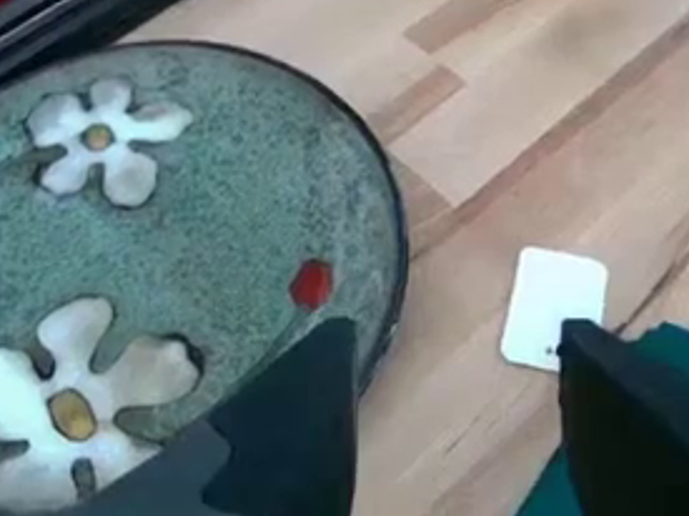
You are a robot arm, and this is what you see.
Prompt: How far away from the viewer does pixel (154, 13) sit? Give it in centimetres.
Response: It's 40.4 cm away.

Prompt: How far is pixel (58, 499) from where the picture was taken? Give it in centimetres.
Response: Its depth is about 27.6 cm.

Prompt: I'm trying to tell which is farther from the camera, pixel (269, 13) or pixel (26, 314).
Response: My answer is pixel (269, 13).

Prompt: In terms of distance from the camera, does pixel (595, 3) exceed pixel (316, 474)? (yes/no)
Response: Yes.

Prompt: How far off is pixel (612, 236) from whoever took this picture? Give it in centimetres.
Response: Approximately 32.2 cm.

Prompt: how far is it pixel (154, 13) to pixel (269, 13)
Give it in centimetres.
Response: Looks like 5.7 cm.

